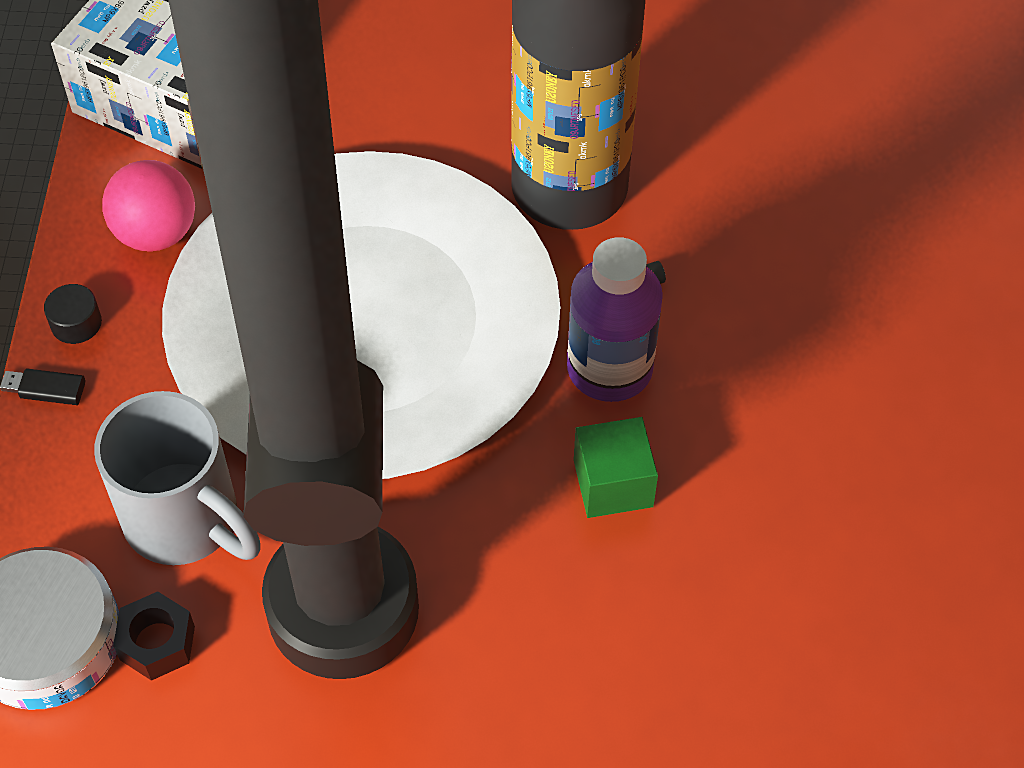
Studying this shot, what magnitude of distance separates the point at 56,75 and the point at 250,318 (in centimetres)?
141.0

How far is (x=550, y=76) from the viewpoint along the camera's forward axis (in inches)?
40.98

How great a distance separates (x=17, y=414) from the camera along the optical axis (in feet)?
3.561

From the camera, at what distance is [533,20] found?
101.2 centimetres

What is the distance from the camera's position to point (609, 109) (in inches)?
42.04

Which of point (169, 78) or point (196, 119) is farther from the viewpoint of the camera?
point (169, 78)

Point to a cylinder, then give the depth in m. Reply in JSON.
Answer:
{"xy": [72, 313], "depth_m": 1.099}

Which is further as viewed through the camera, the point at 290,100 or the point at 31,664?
the point at 31,664

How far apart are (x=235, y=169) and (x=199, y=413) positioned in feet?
1.221

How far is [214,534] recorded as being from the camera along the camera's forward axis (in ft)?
3.338

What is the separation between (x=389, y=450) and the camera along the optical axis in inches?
41.69

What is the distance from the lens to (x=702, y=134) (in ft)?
3.940

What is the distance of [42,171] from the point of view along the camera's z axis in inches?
77.63

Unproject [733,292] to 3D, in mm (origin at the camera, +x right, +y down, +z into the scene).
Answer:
(138, -57, 1134)

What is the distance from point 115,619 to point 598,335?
311mm

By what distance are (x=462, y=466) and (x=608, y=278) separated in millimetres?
149

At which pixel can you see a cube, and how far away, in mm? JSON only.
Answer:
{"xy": [615, 467], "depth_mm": 1023}

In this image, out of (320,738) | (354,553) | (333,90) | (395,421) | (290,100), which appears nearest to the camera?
(290,100)

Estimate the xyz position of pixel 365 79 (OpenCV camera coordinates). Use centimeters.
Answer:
(-9.9, -20.5, 122.5)
